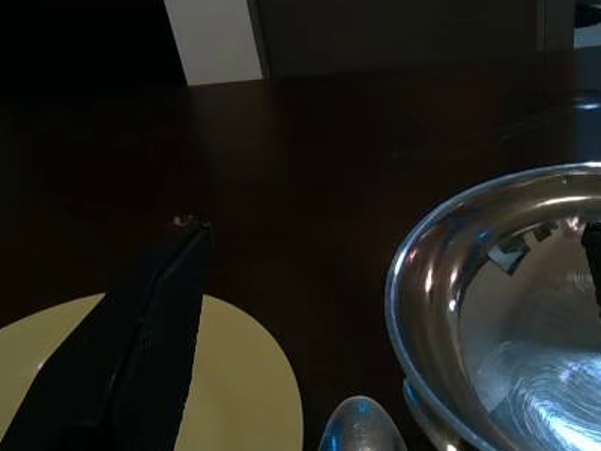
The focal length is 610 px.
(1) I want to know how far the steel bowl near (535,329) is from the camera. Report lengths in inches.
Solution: 9.4 in
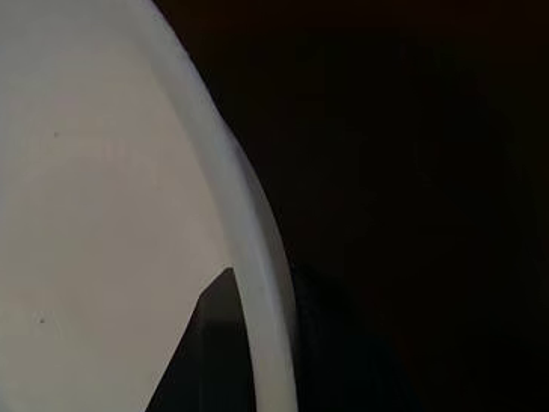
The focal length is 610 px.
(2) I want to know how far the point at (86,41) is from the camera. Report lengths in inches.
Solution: 4.6 in
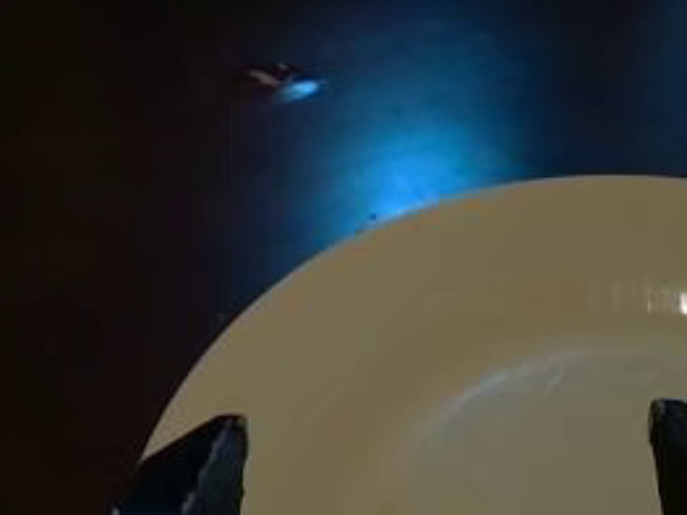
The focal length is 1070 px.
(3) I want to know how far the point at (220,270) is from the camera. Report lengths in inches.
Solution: 10.3 in
